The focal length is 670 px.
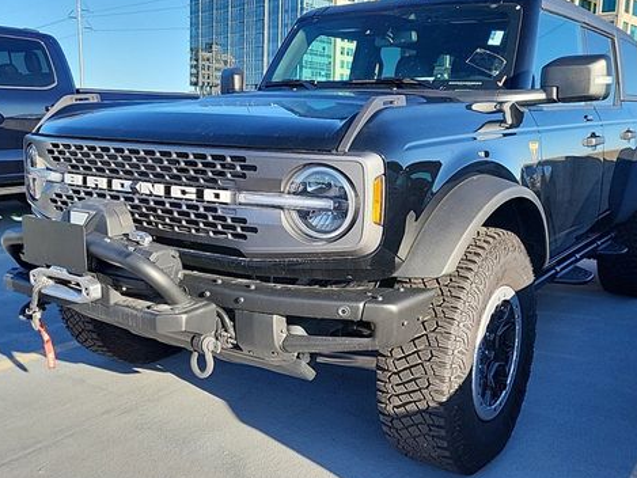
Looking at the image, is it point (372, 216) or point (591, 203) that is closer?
point (372, 216)

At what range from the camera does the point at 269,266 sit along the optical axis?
2.29 meters

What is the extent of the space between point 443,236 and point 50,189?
5.59ft

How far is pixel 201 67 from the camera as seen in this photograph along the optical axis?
39470mm

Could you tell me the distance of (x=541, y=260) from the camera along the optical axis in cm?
308

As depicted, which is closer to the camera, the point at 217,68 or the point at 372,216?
the point at 372,216

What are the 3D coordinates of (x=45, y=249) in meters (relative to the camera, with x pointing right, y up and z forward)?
(-1.01, -0.04, 2.52)

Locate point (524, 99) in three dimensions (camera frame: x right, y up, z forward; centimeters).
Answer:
(97, 66, 307)

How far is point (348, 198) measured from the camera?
7.01 ft

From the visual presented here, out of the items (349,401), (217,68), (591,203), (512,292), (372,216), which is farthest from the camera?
(217,68)

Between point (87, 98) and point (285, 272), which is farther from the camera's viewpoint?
point (87, 98)

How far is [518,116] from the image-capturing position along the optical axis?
2.90 meters

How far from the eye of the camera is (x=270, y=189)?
7.27ft

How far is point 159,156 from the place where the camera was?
95.8 inches

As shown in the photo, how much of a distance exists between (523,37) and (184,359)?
2.57 meters

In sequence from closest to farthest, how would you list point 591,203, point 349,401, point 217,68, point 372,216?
point 372,216 < point 349,401 < point 591,203 < point 217,68

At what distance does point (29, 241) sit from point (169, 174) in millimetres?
627

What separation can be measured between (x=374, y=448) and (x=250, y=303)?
3.44 feet

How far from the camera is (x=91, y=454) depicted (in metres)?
2.85

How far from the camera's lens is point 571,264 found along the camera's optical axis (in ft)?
13.1

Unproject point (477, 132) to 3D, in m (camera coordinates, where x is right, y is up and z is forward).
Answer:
(0.64, 0.43, 2.64)

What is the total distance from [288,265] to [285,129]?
1.51ft

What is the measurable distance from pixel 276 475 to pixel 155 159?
1.31m
